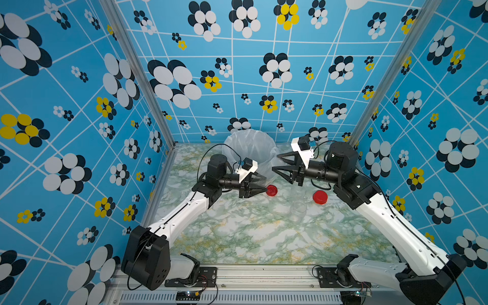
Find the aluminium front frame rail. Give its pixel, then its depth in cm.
(234, 285), 74.1 cm
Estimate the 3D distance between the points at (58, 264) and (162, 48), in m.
0.863
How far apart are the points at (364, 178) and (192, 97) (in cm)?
88.9
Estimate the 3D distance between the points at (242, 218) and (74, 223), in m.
0.615
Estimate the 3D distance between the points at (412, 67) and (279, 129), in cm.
66.8
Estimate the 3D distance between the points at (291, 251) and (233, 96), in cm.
81.5
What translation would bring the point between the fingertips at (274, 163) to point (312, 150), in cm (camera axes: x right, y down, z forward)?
9.7, -3.9, -8.2
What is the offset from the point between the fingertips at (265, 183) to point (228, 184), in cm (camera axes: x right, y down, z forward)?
-13.5, -0.4, -4.2
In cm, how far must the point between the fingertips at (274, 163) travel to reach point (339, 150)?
20.1
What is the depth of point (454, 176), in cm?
63.2
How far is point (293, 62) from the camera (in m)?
0.882
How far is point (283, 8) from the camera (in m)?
0.726
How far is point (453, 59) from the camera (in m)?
0.634
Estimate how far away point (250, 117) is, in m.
1.121
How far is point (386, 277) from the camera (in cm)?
50.5
